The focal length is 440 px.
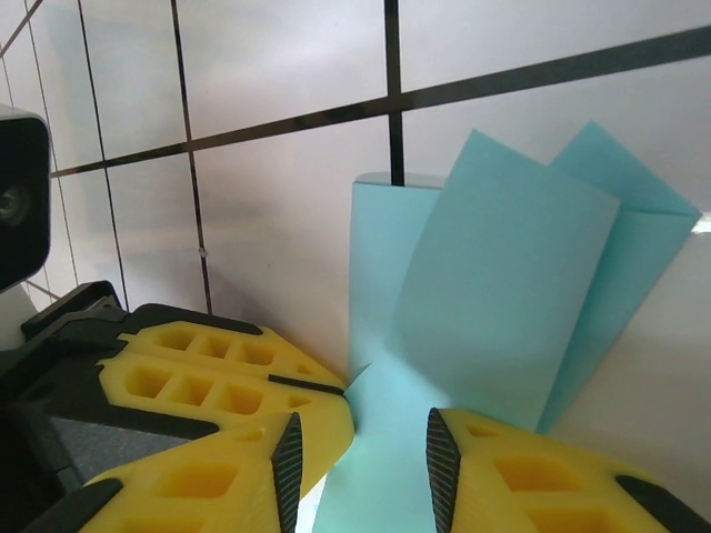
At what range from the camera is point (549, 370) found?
3.29 inches

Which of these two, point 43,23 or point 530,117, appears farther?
point 43,23

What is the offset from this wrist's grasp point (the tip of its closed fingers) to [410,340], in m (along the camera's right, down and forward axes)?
(0.011, -0.018, 0.014)

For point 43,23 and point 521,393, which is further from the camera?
point 43,23

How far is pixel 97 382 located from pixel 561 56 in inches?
4.69

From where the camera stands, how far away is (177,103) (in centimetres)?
16.8

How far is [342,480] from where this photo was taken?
0.449 feet

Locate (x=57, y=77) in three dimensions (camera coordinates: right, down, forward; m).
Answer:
(-0.182, -0.118, 0.265)

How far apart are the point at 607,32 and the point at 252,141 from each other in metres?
0.100

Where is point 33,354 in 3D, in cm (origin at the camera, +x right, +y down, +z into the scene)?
(-8.4, 2.2, 11.3)

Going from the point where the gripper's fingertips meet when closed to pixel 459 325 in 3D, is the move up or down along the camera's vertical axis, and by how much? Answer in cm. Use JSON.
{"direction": "up", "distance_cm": 2.2}

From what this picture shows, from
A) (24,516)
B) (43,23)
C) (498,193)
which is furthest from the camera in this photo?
(43,23)

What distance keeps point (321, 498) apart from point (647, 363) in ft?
0.372

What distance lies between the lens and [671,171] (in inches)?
2.60

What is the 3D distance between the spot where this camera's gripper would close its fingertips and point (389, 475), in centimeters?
3.7

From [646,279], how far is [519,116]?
0.117 ft

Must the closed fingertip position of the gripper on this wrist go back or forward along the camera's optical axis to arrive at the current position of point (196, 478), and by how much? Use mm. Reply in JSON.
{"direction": "back", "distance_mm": 22}

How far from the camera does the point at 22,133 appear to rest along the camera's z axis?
105mm

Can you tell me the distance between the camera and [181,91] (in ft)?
0.538

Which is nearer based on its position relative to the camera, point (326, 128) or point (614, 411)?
point (614, 411)

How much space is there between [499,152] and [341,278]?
0.055m

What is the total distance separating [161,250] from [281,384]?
0.117 meters

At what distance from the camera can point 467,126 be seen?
88 millimetres

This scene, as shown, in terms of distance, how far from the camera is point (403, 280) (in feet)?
0.349

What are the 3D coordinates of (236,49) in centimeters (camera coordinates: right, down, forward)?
(-3.7, -6.9, 13.6)

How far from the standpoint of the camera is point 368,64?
10.2 centimetres

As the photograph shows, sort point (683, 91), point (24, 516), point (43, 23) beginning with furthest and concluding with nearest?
point (43, 23)
point (24, 516)
point (683, 91)
